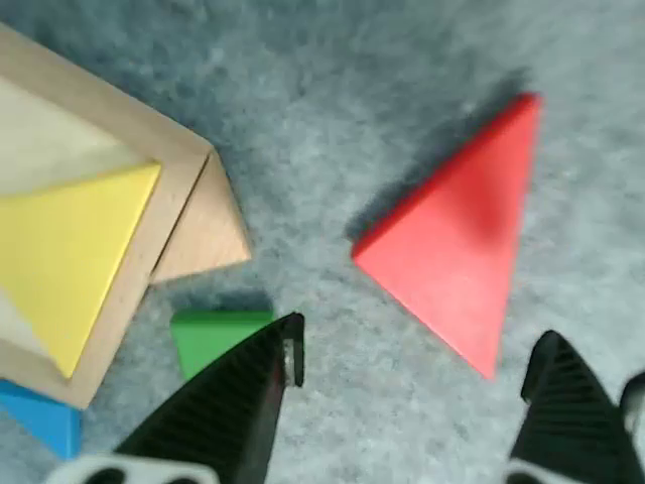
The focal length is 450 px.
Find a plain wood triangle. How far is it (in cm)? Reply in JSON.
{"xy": [207, 226], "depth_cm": 13.6}
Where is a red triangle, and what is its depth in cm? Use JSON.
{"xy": [459, 242], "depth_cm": 13.5}
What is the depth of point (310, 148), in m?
0.132
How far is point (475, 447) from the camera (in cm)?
18.7
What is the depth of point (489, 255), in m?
0.136
